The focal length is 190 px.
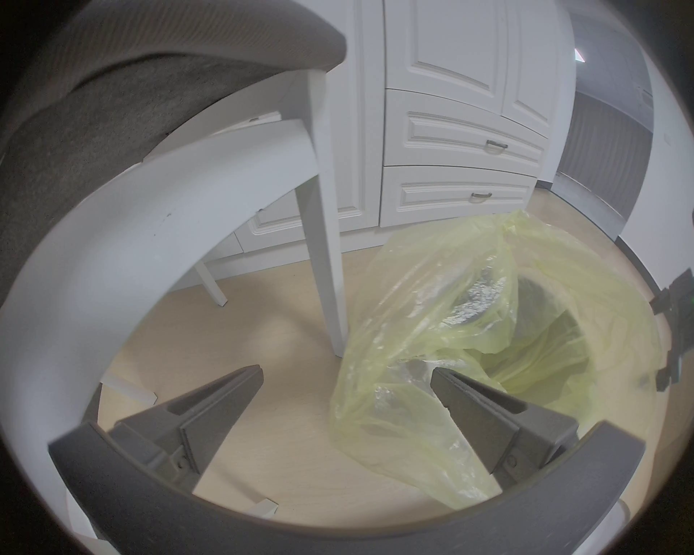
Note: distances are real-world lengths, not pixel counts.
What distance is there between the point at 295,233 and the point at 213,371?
0.403 metres

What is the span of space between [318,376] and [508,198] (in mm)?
933

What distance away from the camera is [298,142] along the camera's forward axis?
0.094 metres

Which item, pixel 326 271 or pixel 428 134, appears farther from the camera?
pixel 428 134

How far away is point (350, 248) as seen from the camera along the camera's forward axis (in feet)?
1.948

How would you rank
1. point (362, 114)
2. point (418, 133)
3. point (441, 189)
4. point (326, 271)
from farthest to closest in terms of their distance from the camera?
point (441, 189), point (418, 133), point (362, 114), point (326, 271)

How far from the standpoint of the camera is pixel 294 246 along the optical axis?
532 millimetres

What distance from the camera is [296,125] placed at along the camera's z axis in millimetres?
91

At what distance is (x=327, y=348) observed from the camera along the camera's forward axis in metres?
0.388

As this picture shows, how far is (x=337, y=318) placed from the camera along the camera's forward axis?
0.829ft

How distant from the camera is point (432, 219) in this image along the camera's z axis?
1.909 feet

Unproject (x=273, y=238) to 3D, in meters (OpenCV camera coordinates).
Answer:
(-0.201, -0.110, 0.486)

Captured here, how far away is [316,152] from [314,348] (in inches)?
14.45

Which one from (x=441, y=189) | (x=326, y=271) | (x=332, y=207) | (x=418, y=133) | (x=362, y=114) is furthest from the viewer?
(x=441, y=189)

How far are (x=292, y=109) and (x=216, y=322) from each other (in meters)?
0.521

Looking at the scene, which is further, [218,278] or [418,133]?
[218,278]

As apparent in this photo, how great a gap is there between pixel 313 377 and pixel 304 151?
36.9 centimetres

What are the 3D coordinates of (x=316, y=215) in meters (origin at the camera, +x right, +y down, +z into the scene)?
(-0.025, -0.051, 0.147)

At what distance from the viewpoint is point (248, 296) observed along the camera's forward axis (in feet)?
1.625

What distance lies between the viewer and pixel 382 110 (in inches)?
12.60

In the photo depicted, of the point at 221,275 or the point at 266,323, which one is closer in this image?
the point at 266,323

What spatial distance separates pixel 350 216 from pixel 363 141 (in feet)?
0.649

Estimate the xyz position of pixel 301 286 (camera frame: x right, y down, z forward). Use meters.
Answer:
(-0.125, 0.023, 0.513)
